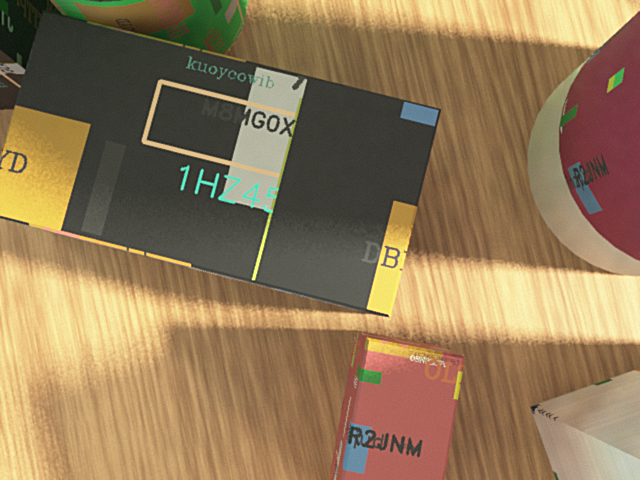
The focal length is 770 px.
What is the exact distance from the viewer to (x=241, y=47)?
12.04 inches

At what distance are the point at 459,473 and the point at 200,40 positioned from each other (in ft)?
0.61

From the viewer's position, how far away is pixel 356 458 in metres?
0.22

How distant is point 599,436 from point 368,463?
0.07 metres

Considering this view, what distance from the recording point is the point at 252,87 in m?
0.23

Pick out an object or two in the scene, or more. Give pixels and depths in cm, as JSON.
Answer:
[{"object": "box", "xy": [215, 163], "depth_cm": 22.7}]

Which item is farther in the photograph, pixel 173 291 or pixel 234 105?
pixel 173 291

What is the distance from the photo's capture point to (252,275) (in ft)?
0.74

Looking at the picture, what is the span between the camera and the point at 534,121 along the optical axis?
11.94 inches

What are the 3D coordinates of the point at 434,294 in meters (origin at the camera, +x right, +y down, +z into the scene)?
(0.044, 0.021, 0.298)

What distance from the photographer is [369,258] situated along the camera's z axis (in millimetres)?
225

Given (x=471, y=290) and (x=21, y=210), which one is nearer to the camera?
(x=21, y=210)

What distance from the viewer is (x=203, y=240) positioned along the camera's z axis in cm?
22.5

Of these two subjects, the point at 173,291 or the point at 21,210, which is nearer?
the point at 21,210

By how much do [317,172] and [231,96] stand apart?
0.112 feet

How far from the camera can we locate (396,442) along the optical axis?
0.22 m

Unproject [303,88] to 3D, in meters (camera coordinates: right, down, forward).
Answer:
(-0.005, -0.045, 0.229)

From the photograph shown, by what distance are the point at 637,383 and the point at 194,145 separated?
173 millimetres
